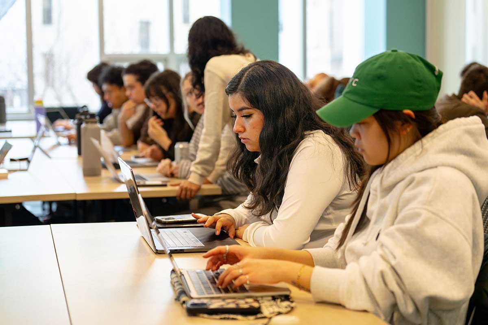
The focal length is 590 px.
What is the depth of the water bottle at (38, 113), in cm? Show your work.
Edges: (36, 99), (38, 132)
Physical size ≈ 28.8 cm
Size in pixels = √((38 - 36)² + (132 - 99)²) = 33 px
Distance from the camera = focal length × physical size / size in pixels = 590 × 28.8 / 33 = 514.9 cm
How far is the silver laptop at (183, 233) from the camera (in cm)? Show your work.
Edges: (117, 157), (237, 243)
Physical size ≈ 42.4 cm
Size in pixels = √((237 - 117)² + (243 - 157)²) = 148 px
Distance from the camera = focal length × physical size / size in pixels = 590 × 42.4 / 148 = 169.0 cm
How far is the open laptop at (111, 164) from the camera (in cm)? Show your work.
Edges: (91, 140), (167, 184)
Physical size ≈ 43.8 cm
Size in pixels = √((167 - 91)² + (184 - 140)²) = 88 px
Distance from the camera = focal length × physical size / size in pixels = 590 × 43.8 / 88 = 293.7 cm
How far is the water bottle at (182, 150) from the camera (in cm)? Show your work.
Edges: (180, 142), (180, 161)
Physical size ≈ 10.8 cm
Size in pixels = 161 - 142 = 19 px
Distance from the camera = focal length × physical size / size in pixels = 590 × 10.8 / 19 = 335.4 cm
